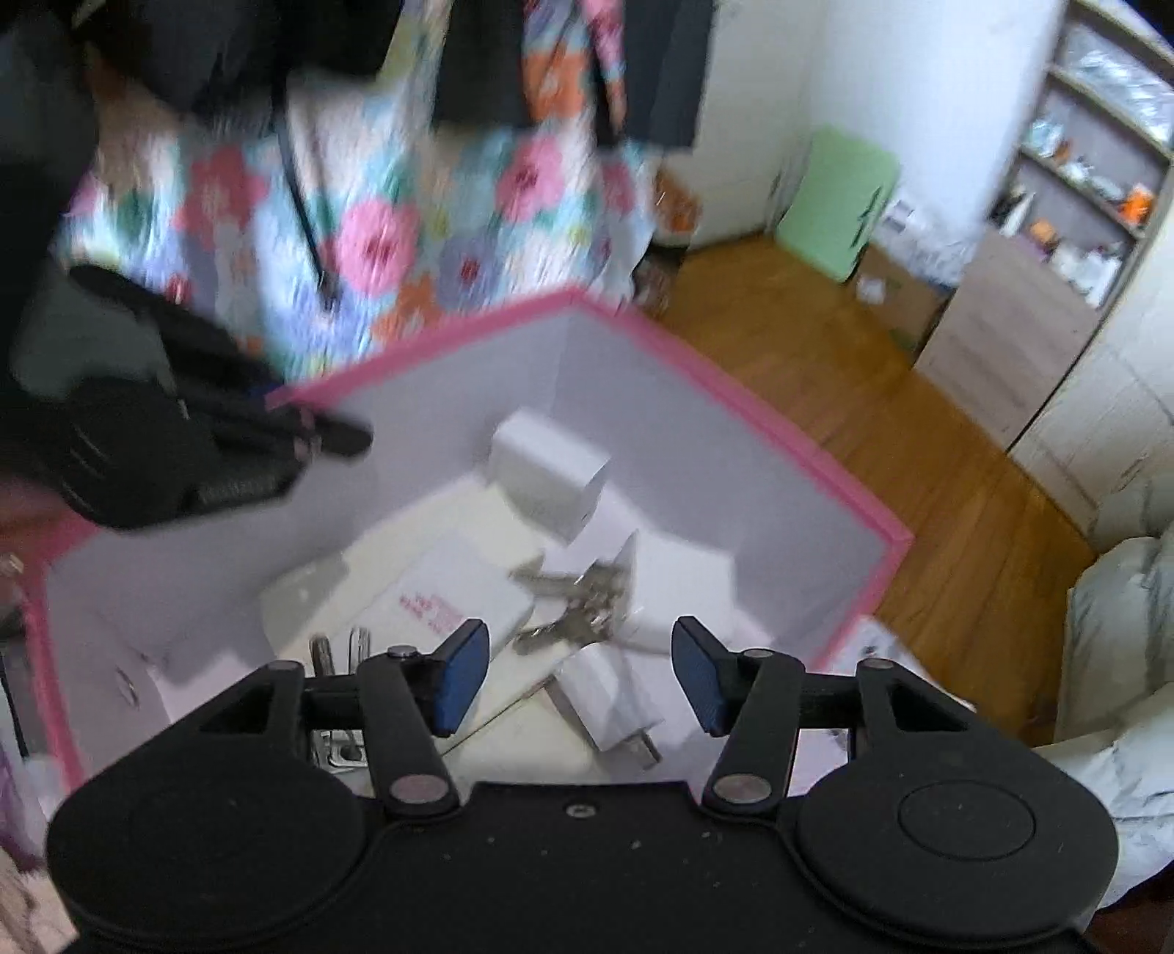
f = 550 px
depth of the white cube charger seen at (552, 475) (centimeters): 27.1
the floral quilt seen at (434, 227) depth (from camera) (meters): 0.780
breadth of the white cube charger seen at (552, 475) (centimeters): 6.3
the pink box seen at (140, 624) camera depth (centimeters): 18.5
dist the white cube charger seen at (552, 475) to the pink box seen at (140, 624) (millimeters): 216
